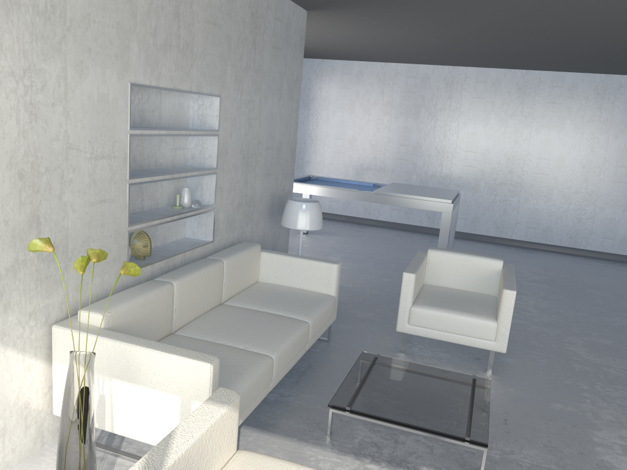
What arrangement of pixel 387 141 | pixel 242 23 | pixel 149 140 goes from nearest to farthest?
pixel 149 140 < pixel 242 23 < pixel 387 141

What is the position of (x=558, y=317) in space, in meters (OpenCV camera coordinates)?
(2.24, 0.76, 4.96)

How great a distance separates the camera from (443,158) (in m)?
8.10

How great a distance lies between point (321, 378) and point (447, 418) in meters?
0.94

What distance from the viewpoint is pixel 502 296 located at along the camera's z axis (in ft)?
11.8

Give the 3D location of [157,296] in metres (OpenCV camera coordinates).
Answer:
(-0.80, 0.31, 2.77)

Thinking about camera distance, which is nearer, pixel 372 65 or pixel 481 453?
pixel 481 453

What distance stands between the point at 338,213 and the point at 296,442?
20.5ft

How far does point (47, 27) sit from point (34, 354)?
1.37 metres

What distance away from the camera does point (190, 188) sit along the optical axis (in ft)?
12.3

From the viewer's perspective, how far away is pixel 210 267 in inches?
129

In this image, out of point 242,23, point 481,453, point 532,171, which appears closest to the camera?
point 481,453

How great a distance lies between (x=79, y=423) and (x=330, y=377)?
174 centimetres

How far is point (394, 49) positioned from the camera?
6.71 meters

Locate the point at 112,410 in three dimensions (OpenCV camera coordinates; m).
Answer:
(-0.87, 0.76, 2.36)

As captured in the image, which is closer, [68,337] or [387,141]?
[68,337]

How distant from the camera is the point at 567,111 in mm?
7457

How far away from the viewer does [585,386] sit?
11.8 feet

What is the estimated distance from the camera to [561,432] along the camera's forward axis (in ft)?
9.86

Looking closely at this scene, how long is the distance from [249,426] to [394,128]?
625 centimetres

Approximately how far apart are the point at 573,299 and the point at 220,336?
4118mm

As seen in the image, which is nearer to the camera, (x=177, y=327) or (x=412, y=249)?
(x=177, y=327)

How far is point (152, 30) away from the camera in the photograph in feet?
9.19
